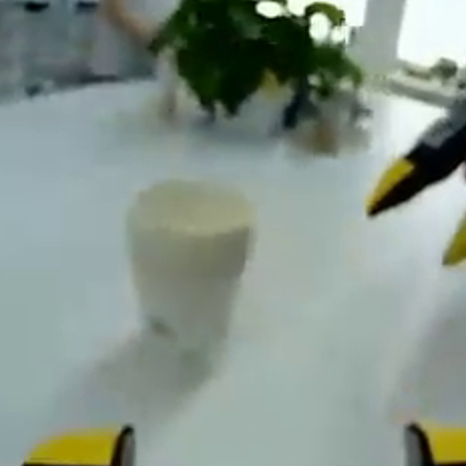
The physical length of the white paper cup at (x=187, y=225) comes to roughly 4.1 in.
